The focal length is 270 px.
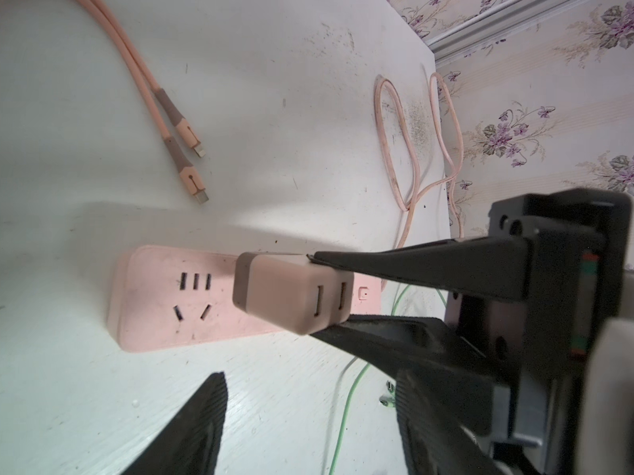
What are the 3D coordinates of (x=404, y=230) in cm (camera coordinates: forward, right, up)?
(38.6, 12.6, 1.0)

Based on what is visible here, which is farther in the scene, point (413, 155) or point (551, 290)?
point (413, 155)

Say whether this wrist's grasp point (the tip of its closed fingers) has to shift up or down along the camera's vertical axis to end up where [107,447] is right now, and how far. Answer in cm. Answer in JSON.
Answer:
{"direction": "down", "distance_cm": 4.4}

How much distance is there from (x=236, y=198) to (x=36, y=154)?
0.097 m

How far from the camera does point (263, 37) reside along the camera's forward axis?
0.684 ft

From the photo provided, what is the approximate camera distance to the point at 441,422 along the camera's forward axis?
0.070m

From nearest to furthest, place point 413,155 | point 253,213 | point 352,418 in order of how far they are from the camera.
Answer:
point 253,213, point 352,418, point 413,155

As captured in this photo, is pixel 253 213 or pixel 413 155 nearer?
pixel 253 213

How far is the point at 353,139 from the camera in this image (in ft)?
1.001

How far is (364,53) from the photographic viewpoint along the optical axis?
0.335 meters

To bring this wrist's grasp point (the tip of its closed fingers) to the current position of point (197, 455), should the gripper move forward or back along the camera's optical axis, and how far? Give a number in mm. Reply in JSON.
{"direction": "back", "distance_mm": 22}

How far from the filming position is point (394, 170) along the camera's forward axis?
390 mm

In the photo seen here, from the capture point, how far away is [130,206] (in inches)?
5.34

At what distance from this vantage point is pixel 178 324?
130mm

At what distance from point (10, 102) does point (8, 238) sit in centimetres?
5.1

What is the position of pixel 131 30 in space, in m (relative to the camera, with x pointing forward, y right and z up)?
(0.139, -0.098, 0.103)

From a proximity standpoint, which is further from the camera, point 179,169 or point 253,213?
point 253,213

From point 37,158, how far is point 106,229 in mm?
37

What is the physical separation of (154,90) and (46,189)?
0.233 ft

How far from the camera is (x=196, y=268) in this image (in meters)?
0.137

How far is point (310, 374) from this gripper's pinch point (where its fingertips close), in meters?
0.152

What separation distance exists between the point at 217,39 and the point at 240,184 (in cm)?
9.1

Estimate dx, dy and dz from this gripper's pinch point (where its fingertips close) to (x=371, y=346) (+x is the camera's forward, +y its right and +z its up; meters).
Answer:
(0.021, 0.025, 0.005)

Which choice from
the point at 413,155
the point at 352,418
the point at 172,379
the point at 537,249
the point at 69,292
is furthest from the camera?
the point at 413,155

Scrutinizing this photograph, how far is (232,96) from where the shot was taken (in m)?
0.184

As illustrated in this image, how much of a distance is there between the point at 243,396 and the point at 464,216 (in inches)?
25.27

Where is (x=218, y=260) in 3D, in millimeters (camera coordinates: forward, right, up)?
(147, -54, -12)
